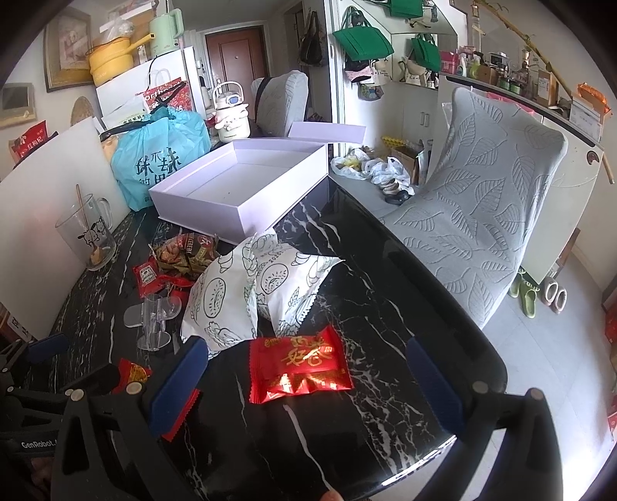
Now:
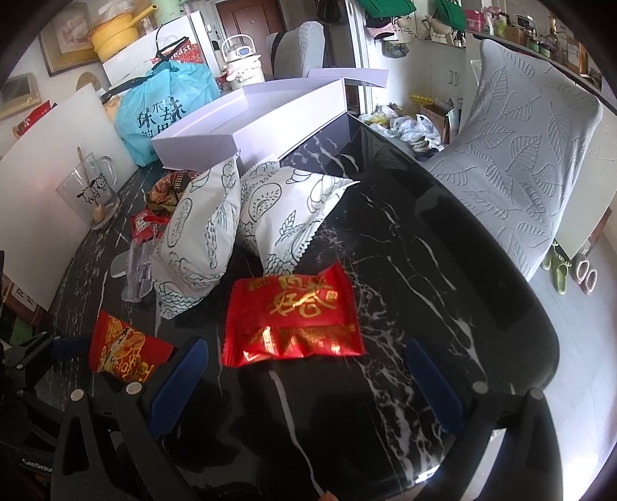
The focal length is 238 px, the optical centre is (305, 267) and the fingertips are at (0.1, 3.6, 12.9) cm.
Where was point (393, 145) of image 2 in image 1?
[368, 212]
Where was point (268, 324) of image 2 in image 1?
[285, 372]
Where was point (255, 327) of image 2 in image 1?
[275, 374]
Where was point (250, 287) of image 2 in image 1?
[266, 344]
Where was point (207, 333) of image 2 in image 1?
[230, 379]
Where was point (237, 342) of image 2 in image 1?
[259, 385]
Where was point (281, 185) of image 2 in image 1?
[288, 267]
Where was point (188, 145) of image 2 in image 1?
[192, 207]
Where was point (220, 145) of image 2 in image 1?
[225, 214]
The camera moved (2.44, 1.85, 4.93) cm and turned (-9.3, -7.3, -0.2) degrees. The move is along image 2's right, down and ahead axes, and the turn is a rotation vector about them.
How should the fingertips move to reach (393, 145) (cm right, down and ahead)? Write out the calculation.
Match in image 1: (368, 212)
Lens distortion: too large to triangulate
Depth by eye ≈ 23.7 cm
Right of the camera ≈ 10.2 cm
Down from the camera ≈ -14.2 cm
From the fingertips = (right, down, depth) − fingertips = (10.2, -14.2, 23.7) − (0.1, 3.6, 12.9) = (10.1, -17.8, 10.8) cm
Is that point where the fingertips would close? no
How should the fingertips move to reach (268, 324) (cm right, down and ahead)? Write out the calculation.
Match in image 1: (285, 372)
Lens distortion: small
Without the rotation = (285, 372) rotated by (9.3, 7.3, 0.2) degrees = (315, 328)
Disparity in x = 315 − 268 = 47 px
Pixels from centre = 315 − 305 = 10 px
Depth = (focal length × move right − pixels from centre × move ahead) ÷ disparity = (238 × 2.44 − 10 × 4.93) ÷ 47 = (580.72 − 49.3) ÷ 47 = 531.42 ÷ 47 = 11.3 cm
Right of the camera = (x − centre x) × depth ÷ focal length = (268 − 305) × 11.3 ÷ 238 = -1.8 cm
Down from the camera = (y − centre y) × depth ÷ focal length = (324 − 267) × 11.3 ÷ 238 = 2.7 cm
From the fingertips = (right, down, depth) − fingertips = (-1.8, 2.7, 11.3) − (0.1, 3.6, 12.9) = (-1.9, -0.9, -1.6) cm
Is that point where the fingertips would close? maybe
